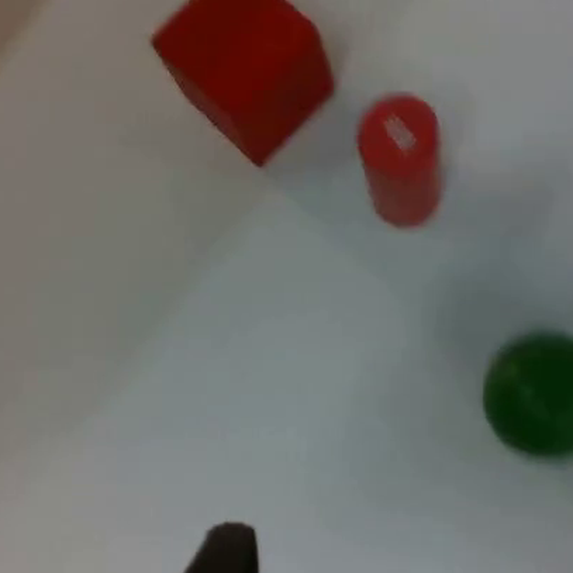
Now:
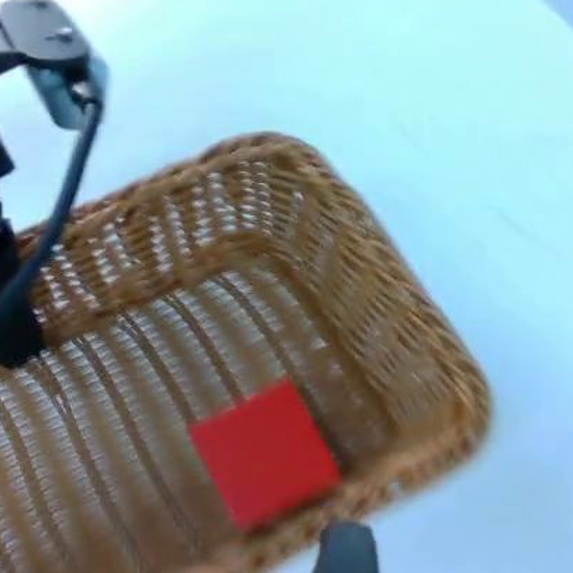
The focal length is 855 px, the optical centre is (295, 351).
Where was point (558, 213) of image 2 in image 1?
out of view
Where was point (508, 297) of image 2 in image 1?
out of view
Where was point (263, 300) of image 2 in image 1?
out of view
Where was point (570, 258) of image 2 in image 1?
out of view
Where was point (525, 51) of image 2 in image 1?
out of view
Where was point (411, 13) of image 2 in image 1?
out of view
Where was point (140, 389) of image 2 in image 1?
out of view
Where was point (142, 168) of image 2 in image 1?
out of view
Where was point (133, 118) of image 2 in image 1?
out of view
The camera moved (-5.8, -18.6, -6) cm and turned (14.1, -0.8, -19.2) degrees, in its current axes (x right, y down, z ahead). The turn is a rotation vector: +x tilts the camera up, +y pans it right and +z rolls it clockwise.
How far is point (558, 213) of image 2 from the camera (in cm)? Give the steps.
Same point in image 1: out of view, so can't triangulate
Estimated depth ≈ 58.9 cm
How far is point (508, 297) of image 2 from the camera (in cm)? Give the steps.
Same point in image 1: out of view, so can't triangulate
Estimated depth ≈ 56.0 cm
